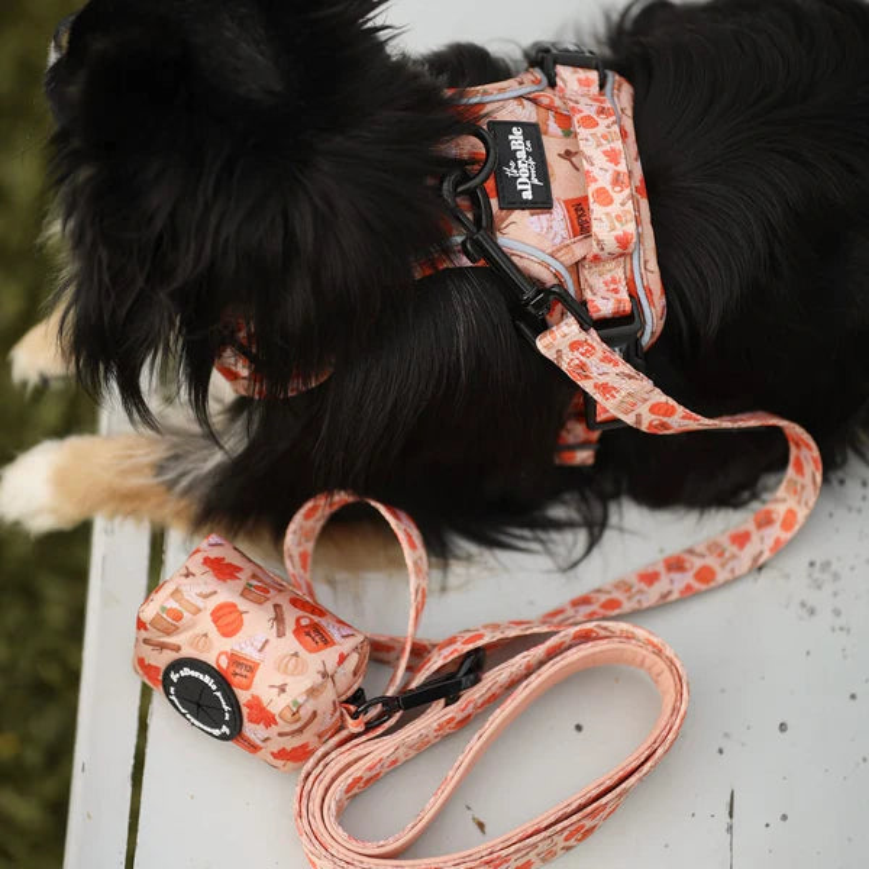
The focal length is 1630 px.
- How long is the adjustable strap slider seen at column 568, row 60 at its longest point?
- 29mm
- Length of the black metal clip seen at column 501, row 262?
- 75mm
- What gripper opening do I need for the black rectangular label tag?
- 19mm
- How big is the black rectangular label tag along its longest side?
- 33mm
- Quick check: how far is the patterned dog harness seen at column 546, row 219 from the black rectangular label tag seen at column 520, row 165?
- 22mm
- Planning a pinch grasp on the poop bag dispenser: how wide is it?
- 65mm
